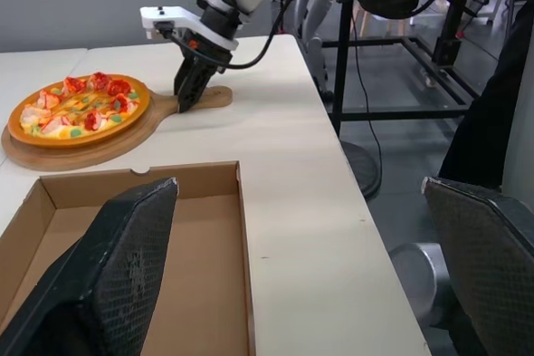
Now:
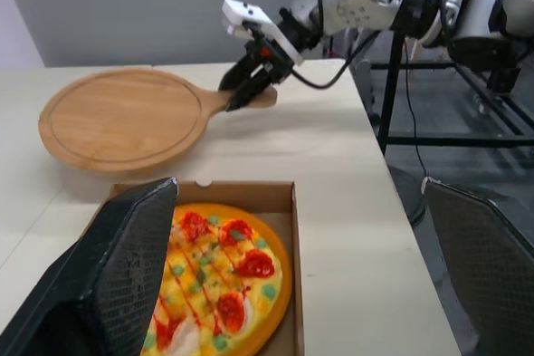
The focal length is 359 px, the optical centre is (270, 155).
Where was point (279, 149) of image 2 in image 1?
[224, 130]
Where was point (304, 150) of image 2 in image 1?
[251, 129]
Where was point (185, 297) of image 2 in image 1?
hidden
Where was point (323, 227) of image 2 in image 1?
[272, 206]
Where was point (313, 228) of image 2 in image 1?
[262, 208]
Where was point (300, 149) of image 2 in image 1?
[246, 129]
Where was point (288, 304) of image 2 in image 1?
[237, 289]
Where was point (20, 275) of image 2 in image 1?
out of view
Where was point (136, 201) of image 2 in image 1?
on the gripper
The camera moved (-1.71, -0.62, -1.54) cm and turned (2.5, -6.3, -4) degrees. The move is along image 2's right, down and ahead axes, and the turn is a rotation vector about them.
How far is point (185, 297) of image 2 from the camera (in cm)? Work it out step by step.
Match in image 1: hidden, so can't triangulate
Depth by eye ≈ 27.7 cm
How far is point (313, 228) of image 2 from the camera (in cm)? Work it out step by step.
Match in image 1: (262, 208)
Lens distortion: small
Without the rotation = (262, 208) rotated by (-2.5, 6.3, 4) degrees = (297, 225)
Disparity in x = 297 - 313 = -16 px
Pixels from centre = 297 - 270 = 27 px
Depth = (focal length · move right - pixels from centre · move ahead) / disparity = (359 · (-1.71) - 27 · (-1.54)) / (-16) = (-613.89 - (-41.58)) / (-16) = -572.31 / (-16) = 35.8 cm
